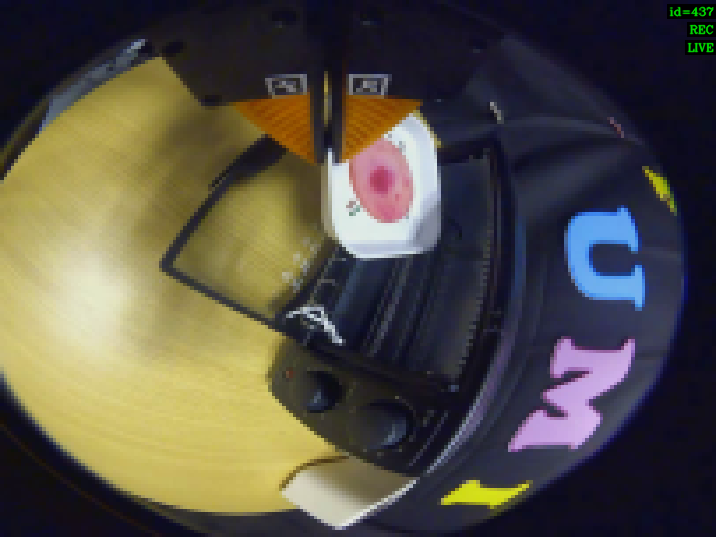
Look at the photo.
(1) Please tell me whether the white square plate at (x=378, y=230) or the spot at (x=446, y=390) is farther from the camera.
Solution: white square plate at (x=378, y=230)
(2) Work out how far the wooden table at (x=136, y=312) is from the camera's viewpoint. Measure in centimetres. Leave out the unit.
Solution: 13.4
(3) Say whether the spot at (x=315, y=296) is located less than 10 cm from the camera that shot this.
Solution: No
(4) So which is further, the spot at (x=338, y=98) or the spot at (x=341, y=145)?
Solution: spot at (x=341, y=145)
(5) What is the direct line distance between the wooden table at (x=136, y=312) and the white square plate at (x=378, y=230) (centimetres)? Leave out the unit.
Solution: 21.8
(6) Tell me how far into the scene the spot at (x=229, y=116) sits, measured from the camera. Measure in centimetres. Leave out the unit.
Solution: 17.4
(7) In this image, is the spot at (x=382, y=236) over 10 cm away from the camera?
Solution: Yes
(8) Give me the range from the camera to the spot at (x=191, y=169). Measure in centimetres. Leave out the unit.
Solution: 15.9
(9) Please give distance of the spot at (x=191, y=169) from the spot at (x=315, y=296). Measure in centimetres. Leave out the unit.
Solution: 17.3
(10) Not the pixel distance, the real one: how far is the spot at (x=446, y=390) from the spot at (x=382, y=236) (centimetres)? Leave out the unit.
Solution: 14.1
